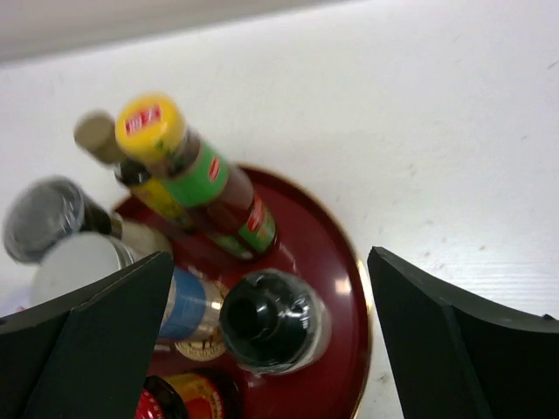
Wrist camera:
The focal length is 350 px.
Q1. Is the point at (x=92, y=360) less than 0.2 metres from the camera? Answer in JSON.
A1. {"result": true}

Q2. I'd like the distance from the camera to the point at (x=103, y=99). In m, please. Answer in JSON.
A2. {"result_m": 0.440}

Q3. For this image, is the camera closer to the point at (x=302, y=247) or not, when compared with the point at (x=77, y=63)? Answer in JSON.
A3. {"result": true}

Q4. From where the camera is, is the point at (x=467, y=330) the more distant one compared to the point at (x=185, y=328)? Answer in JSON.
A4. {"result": false}

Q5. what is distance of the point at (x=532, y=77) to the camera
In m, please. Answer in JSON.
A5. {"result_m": 0.333}

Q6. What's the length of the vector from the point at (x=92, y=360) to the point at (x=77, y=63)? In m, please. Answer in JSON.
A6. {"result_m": 0.520}

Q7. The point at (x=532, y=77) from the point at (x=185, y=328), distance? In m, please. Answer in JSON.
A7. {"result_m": 0.393}

